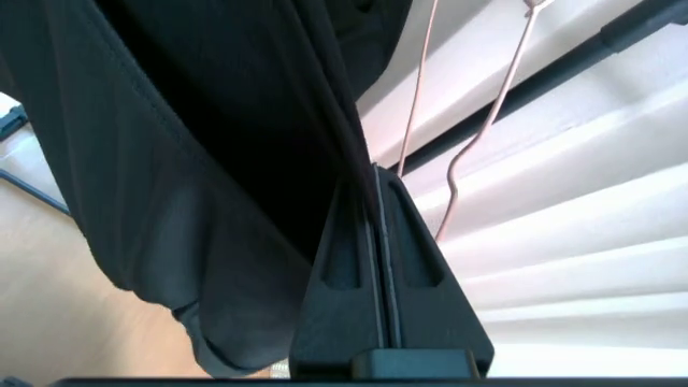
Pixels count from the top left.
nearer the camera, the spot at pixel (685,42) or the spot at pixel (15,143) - The spot at pixel (685,42)
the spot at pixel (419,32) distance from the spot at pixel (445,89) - 115mm
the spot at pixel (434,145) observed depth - 596mm
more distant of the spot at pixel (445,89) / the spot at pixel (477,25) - The spot at pixel (445,89)
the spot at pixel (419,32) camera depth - 542mm
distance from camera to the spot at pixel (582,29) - 457mm
